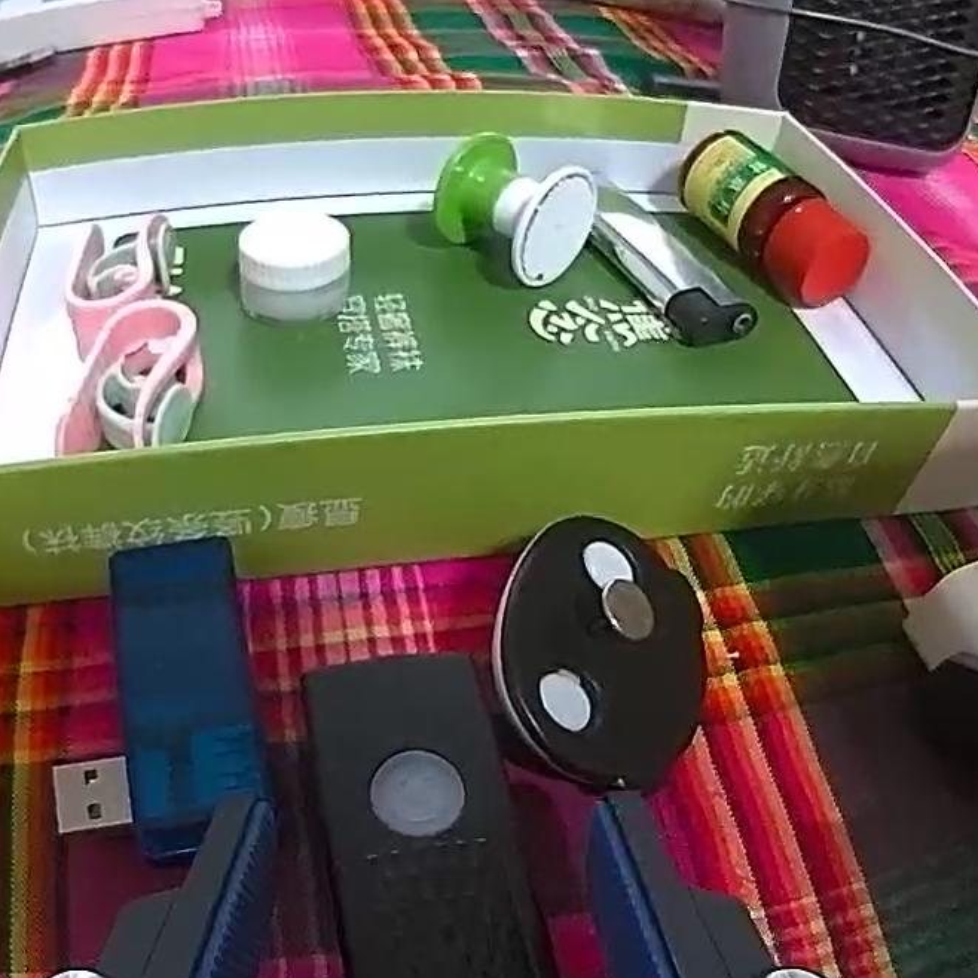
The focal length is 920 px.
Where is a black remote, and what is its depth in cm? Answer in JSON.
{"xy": [439, 922], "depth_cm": 11.1}
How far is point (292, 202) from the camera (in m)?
0.25
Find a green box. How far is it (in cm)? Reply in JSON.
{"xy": [926, 419], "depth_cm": 16.5}
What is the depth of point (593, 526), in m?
0.15
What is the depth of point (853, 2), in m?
0.26
